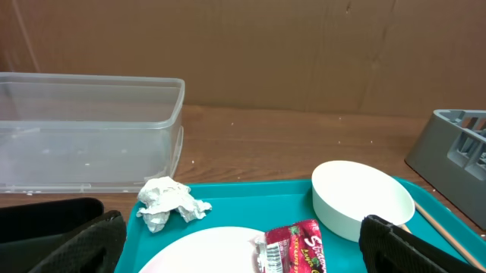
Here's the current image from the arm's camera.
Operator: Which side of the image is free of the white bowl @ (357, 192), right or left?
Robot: left
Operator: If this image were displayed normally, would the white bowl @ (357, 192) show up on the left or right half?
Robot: right
